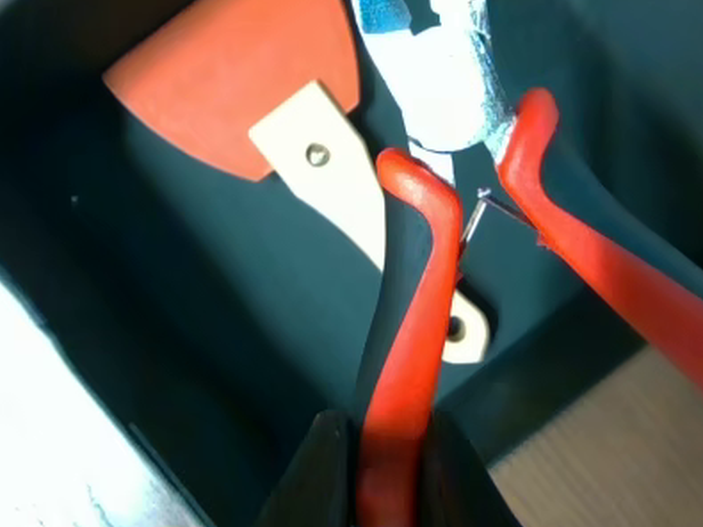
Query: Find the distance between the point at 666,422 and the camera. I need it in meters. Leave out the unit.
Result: 0.252
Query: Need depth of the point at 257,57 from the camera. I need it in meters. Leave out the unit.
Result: 0.223
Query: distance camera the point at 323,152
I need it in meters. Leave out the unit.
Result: 0.226
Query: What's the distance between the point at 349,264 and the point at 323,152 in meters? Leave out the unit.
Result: 0.049
